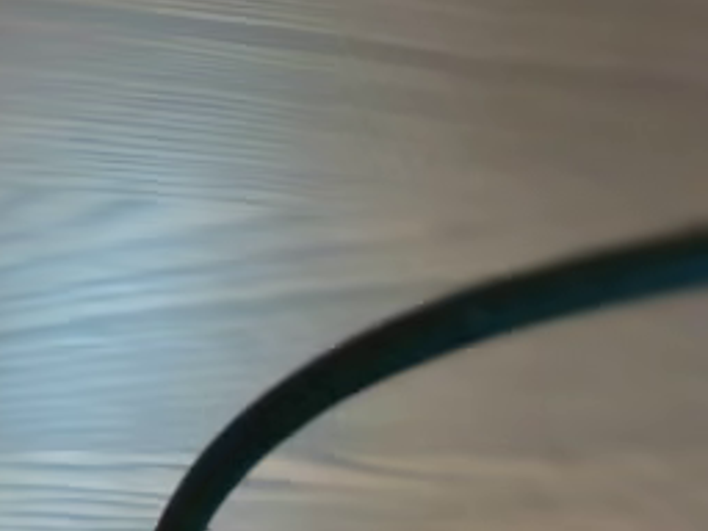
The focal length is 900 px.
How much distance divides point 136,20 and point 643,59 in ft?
0.986

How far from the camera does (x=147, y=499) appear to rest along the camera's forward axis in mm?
403

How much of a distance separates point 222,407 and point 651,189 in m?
0.286

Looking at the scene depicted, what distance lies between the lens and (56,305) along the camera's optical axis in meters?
0.393

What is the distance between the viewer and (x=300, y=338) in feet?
1.469

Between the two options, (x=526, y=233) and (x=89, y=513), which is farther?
(x=526, y=233)

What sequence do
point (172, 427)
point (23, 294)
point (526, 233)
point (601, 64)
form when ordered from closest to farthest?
point (23, 294) < point (172, 427) < point (526, 233) < point (601, 64)

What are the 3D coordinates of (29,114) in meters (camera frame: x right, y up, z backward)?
(-0.149, 0.070, -0.397)

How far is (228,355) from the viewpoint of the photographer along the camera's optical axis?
42.9 centimetres

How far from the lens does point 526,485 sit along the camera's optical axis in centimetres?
50.0

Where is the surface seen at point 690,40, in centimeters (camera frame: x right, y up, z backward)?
(19.1, 13.1, -58.7)

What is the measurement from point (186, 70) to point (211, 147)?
0.040 m

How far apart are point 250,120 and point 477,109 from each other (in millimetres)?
131

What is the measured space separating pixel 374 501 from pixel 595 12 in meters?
0.305

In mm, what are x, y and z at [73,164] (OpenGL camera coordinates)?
(-130, 47, -404)

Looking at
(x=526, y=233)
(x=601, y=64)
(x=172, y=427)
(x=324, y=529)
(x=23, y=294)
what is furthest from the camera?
(x=601, y=64)

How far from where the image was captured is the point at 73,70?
1.341 ft

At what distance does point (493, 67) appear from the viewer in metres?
0.520

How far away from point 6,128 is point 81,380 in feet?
0.394

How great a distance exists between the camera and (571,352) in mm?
522

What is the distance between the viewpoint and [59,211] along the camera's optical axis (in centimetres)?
39.8

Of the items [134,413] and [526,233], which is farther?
[526,233]

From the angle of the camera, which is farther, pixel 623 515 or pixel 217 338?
pixel 623 515
